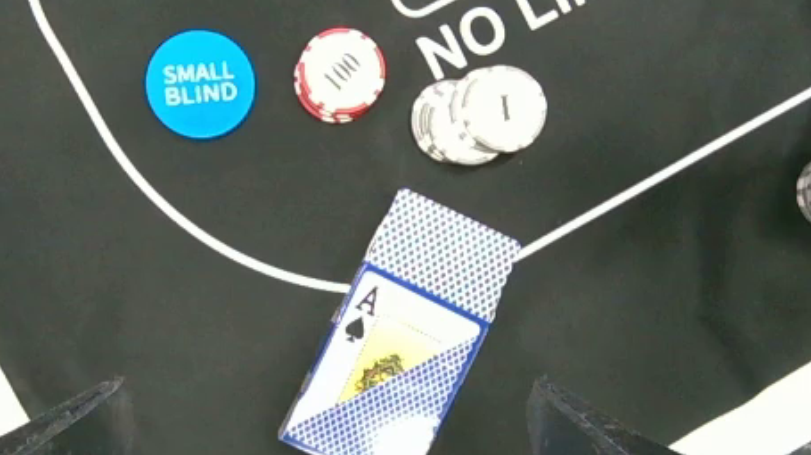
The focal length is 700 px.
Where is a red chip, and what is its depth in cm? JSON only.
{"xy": [341, 72], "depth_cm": 32.6}
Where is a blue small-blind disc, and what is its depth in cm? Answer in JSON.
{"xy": [200, 82], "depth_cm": 32.8}
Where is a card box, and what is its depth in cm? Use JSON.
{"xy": [400, 343], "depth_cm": 32.0}
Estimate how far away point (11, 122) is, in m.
0.324
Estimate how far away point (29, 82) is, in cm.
32.5
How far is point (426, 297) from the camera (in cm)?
32.1
